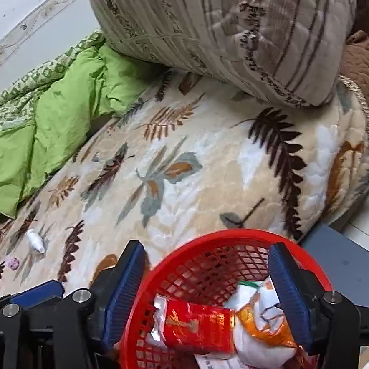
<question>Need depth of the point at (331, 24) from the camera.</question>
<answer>20.1 cm</answer>
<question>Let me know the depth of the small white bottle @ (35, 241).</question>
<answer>49.3 cm</answer>
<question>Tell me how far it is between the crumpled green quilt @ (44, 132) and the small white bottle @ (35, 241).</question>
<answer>45.2 cm</answer>
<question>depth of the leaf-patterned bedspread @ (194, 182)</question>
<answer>34.2 cm</answer>
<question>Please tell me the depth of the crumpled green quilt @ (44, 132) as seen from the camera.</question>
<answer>78.7 cm</answer>
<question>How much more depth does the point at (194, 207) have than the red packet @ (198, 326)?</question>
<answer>8.1 cm</answer>
